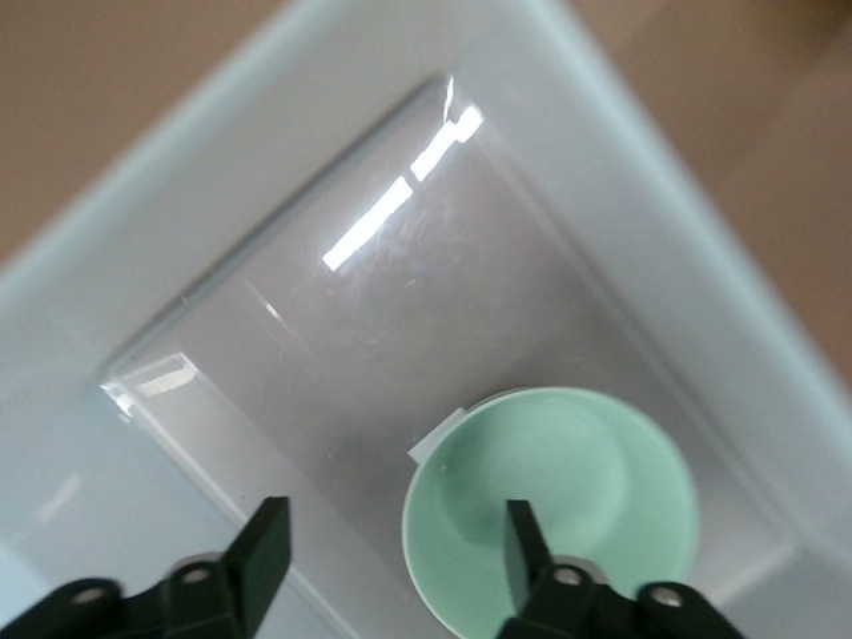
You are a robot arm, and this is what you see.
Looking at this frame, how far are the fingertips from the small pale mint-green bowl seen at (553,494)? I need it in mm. Around 119mm.
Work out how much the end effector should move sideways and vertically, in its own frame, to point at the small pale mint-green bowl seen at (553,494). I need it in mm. Right 71mm / down 30mm.
